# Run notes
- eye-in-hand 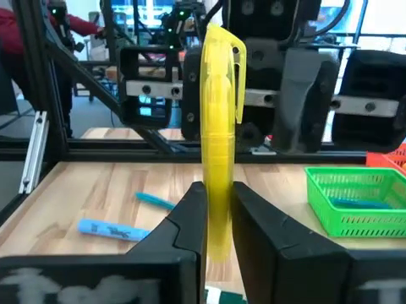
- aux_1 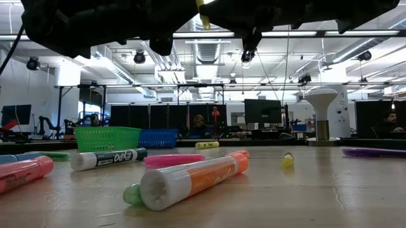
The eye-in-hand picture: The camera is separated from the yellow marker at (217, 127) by 9.6 centimeters.
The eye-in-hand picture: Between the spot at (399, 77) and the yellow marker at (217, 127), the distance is 13.3 centimeters.
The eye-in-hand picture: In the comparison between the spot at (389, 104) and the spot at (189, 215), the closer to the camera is the spot at (189, 215).
